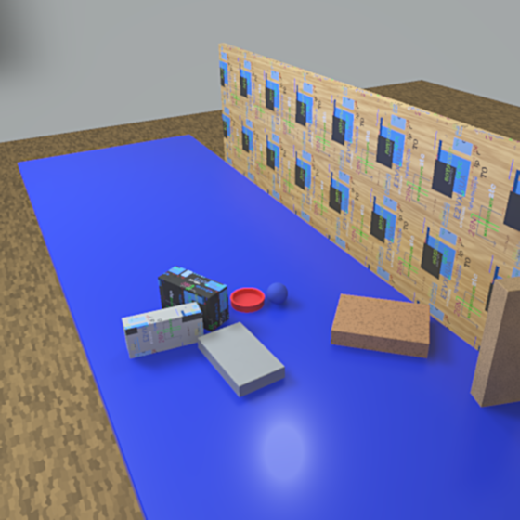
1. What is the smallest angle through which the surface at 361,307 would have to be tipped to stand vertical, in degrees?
90
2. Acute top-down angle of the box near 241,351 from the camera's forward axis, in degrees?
31
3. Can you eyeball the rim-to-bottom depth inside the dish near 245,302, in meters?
0.011
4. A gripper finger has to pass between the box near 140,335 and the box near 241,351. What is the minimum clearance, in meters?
0.013
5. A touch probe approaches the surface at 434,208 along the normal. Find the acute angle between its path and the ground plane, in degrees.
0
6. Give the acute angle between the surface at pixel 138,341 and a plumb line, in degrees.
0
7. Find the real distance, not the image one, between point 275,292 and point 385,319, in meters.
0.205
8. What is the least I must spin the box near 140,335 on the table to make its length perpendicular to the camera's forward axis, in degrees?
21
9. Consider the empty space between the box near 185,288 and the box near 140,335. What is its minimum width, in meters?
0.007
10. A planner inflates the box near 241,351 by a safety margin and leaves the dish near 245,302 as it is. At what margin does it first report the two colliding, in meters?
0.059
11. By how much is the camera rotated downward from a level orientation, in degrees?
30
